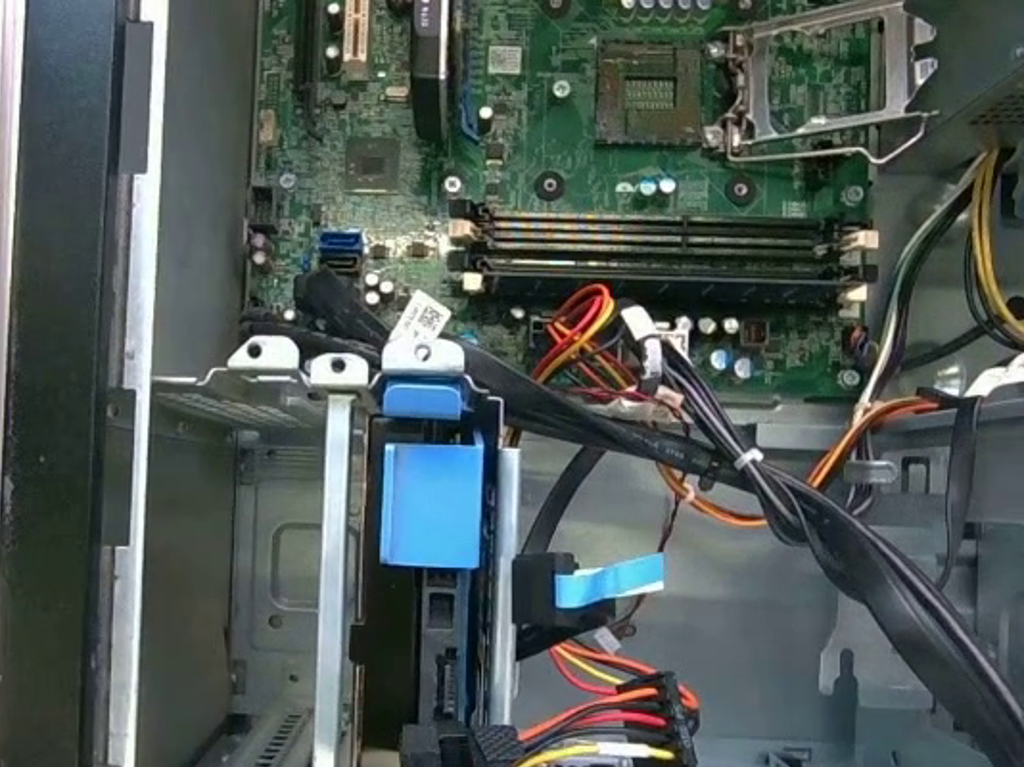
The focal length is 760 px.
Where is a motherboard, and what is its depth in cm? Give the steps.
Pixel: (480, 154)
Edge pixels: (250, 200), (869, 200)
Apparent span = 869 - 250 = 619 px
Actual span: about 24.5 cm
Distance from the camera = focal length * actual span / apparent span = 760 * 24.5 / 619 = 30.1 cm
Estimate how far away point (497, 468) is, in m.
0.172
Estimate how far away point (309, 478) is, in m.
0.318
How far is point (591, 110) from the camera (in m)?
0.304
